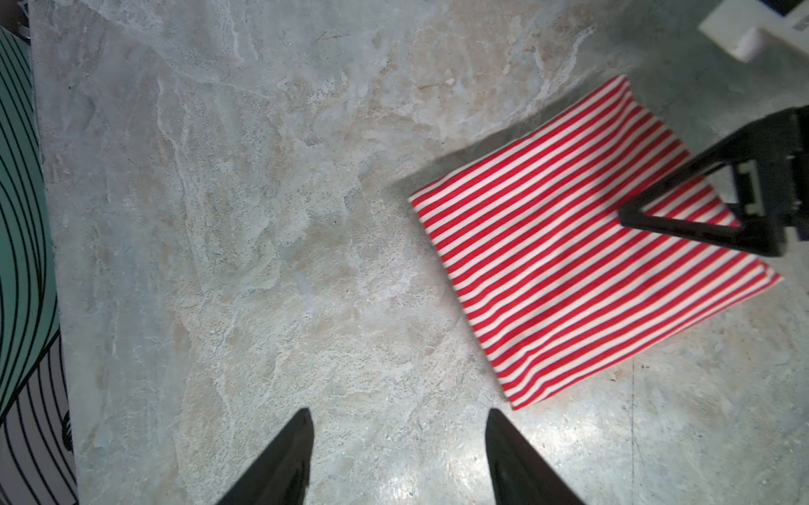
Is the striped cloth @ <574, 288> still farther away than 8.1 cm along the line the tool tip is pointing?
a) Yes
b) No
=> a
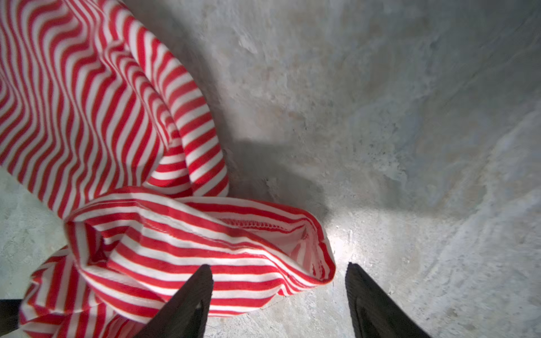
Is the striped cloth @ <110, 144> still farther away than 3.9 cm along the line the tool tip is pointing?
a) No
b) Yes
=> b
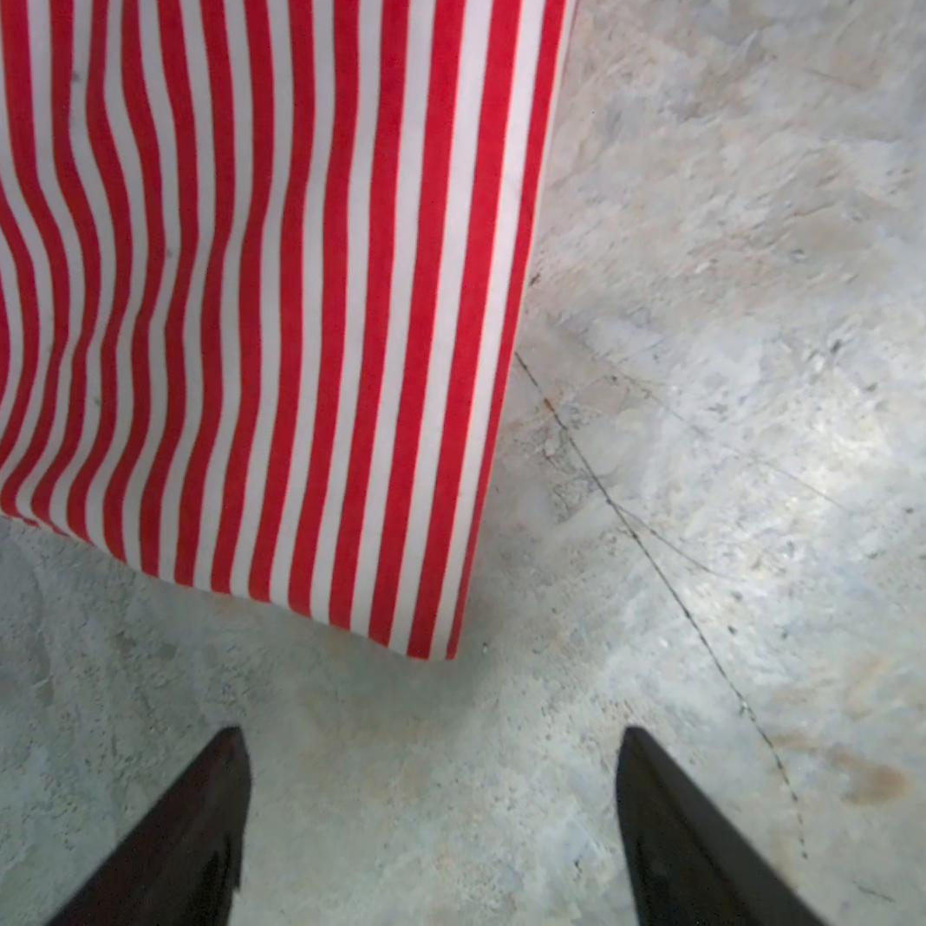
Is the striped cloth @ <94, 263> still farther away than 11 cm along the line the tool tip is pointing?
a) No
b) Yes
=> a
